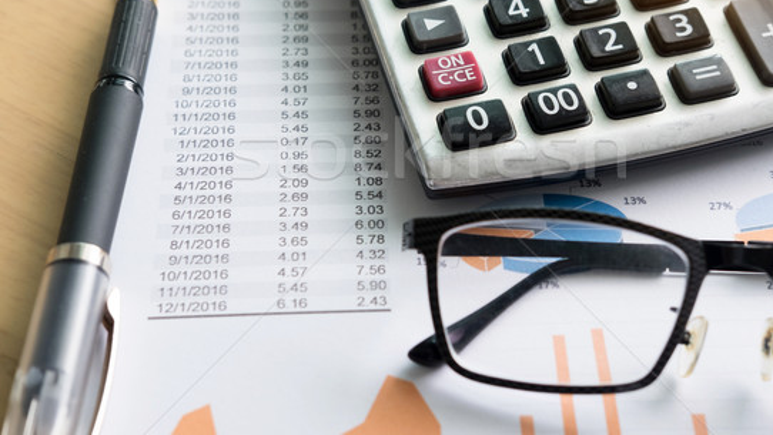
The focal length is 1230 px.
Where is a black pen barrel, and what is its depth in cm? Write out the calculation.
Location: (101, 164)
Edges: (84, 241), (121, 82)
Size in pixels = √((121 - 84)² + (241 - 82)²) = 163 px
Real size ≈ 3.5 cm
Depth = focal length × real size / size in pixels = 1230 × 3.5 / 163 = 26.4 cm
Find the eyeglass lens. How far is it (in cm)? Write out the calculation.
Location: (559, 300)
Edges: (437, 291), (679, 305)
Size in pixels = √((679 - 437)² + (305 - 291)²) = 242 px
Real size ≈ 5.2 cm
Depth = focal length × real size / size in pixels = 1230 × 5.2 / 242 = 26.4 cm
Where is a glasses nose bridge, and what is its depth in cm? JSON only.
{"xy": [740, 256], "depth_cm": 25.5}
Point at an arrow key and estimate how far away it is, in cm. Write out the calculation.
Location: (434, 30)
Edges: (404, 32), (464, 29)
Size in pixels = √((464 - 404)² + (32 - 29)²) = 60 px
Real size ≈ 1.4 cm
Depth = focal length × real size / size in pixels = 1230 × 1.4 / 60 = 28.7 cm
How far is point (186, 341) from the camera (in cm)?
25.3
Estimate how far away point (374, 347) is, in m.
0.255
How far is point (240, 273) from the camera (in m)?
0.263
